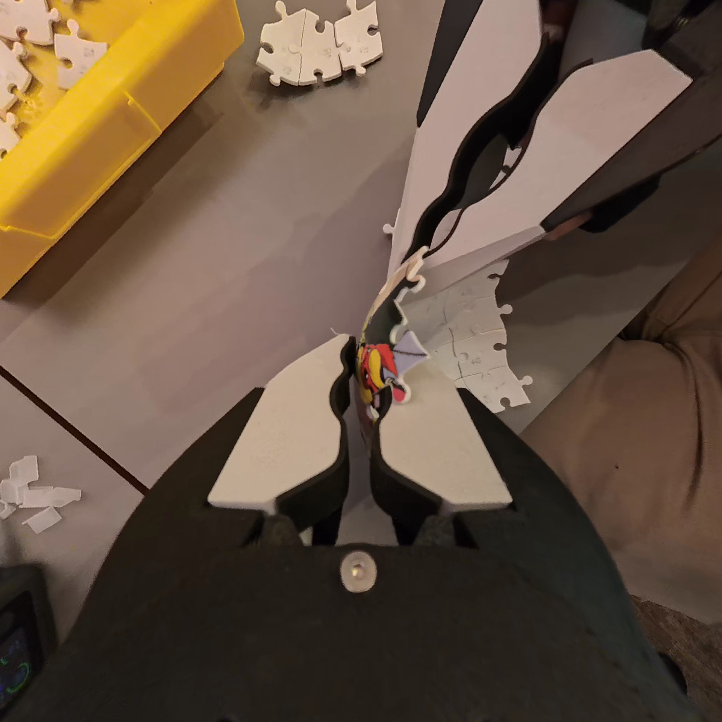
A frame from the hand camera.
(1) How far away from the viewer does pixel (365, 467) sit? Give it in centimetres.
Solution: 20 centimetres.
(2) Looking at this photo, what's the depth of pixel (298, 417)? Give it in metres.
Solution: 0.08 metres.
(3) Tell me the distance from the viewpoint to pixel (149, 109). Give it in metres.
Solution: 0.14 metres.
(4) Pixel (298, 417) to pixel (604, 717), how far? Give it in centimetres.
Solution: 7 centimetres.
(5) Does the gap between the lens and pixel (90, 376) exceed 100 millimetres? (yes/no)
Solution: Yes.
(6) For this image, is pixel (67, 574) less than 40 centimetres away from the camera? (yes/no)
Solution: Yes.
